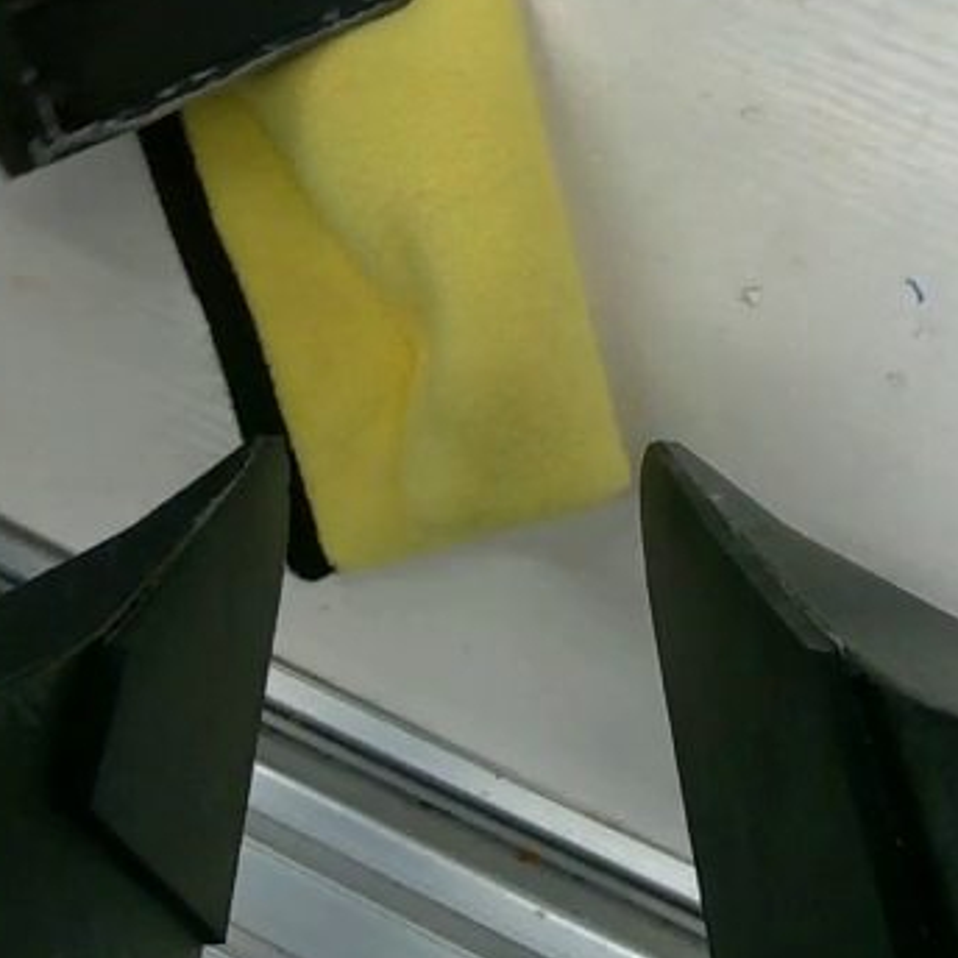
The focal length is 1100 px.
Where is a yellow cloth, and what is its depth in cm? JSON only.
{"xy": [380, 179], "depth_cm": 20.5}
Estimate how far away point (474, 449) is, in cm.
20.8
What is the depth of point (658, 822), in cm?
23.1
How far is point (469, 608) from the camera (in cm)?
23.8
